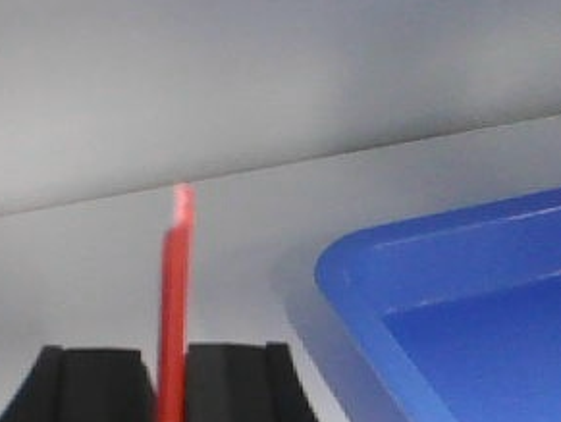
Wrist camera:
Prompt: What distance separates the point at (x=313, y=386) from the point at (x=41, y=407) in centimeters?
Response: 28.2 cm

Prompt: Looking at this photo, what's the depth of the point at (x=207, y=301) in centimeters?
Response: 43.1 cm

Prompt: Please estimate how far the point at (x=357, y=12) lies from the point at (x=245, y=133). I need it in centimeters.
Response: 9.1 cm

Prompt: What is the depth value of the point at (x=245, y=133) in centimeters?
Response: 54.1 cm

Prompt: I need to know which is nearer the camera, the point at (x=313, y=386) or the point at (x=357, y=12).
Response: The point at (x=313, y=386)

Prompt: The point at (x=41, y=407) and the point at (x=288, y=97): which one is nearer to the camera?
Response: The point at (x=41, y=407)

